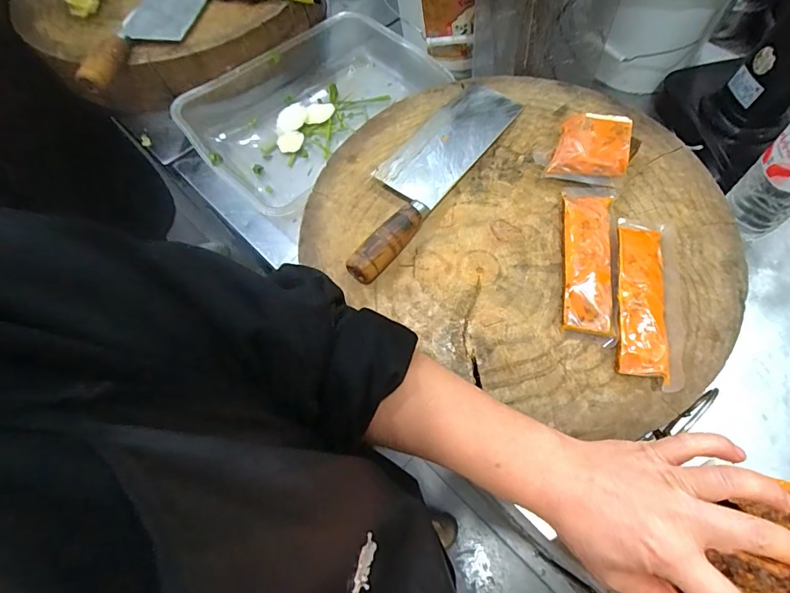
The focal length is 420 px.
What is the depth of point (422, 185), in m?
0.46
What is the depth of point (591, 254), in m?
0.42
